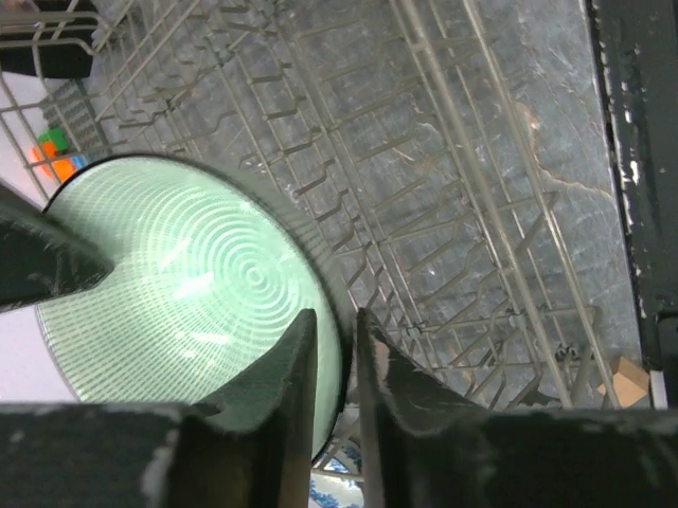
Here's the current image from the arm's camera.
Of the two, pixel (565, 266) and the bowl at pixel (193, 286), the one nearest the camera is the bowl at pixel (193, 286).
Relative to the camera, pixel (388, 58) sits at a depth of 14.9 inches.
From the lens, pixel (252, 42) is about 17.7 inches away.
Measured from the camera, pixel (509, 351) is 16.8 inches away.
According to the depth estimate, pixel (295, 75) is 17.2 inches from the camera.
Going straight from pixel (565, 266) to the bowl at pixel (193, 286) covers 11.8 inches.
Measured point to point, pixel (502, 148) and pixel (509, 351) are 7.5 inches apart.
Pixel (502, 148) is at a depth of 14.0 inches.
